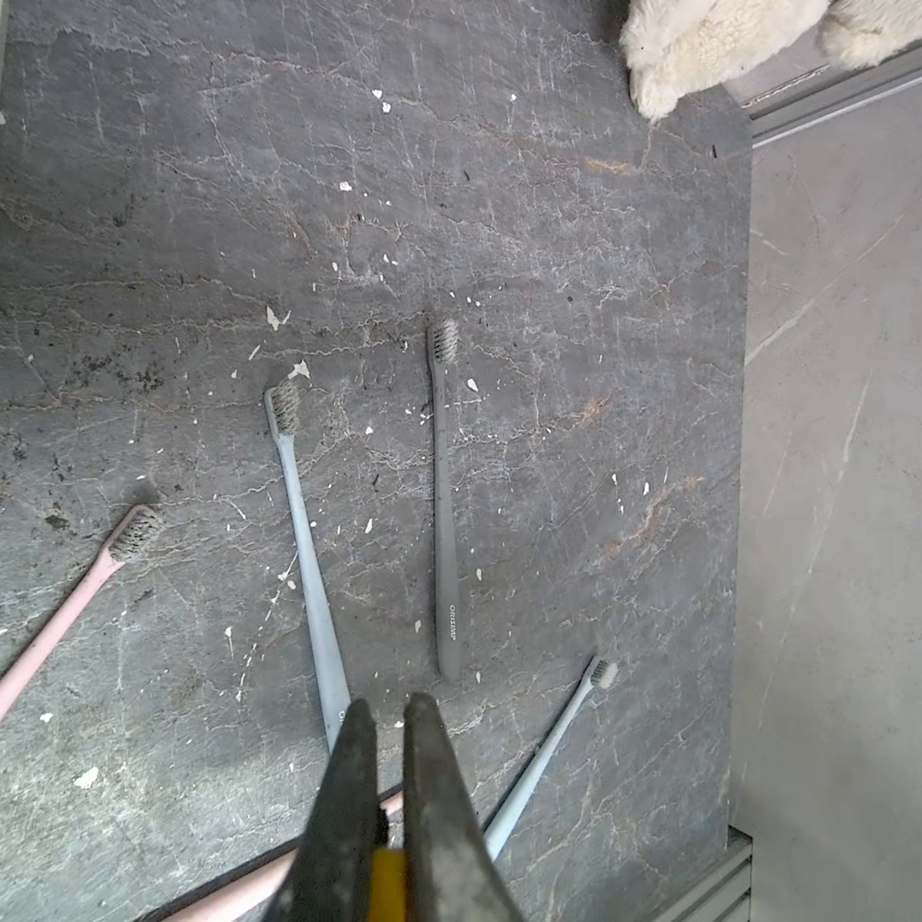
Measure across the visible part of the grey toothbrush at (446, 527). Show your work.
Actual size ~ 18.5 cm
Edge pixels: (442, 322), (450, 680)
Size in the image = sqrt((450 - 442)**2 + (680 - 322)**2) = 358 px
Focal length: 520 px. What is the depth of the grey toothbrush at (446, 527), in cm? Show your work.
Depth = focal length * actual size / size in the image = 520 * 18.5 / 358 = 26.9 cm
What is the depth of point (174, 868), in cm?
20.5
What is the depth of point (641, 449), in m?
0.41
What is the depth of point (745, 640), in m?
0.55
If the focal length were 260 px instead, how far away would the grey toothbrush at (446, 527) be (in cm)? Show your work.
Depth = focal length * actual size / size in the image = 260 * 18.5 / 358 = 13.4 cm
